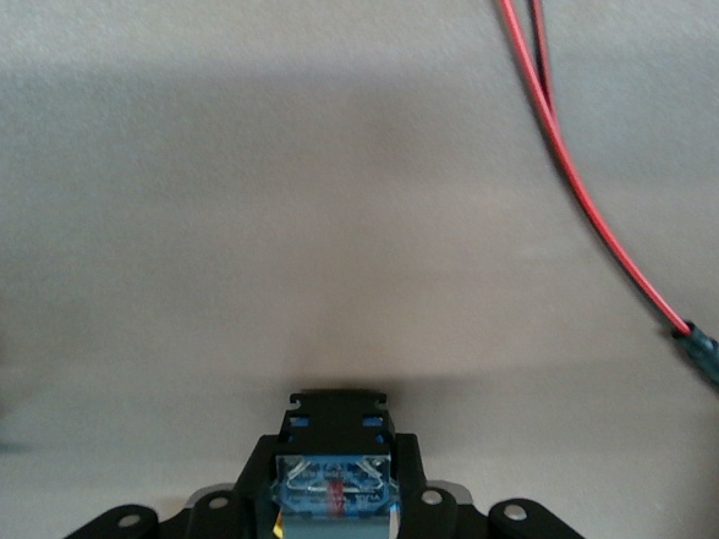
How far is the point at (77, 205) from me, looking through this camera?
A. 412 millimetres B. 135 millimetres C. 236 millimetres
B
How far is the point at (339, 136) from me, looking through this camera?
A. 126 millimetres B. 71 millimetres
A
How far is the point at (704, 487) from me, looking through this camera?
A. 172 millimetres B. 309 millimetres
A
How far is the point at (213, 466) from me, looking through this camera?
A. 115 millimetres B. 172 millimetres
B
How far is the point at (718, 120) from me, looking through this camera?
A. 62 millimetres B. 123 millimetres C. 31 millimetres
B
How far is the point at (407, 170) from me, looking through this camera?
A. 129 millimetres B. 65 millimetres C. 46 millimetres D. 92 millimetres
A
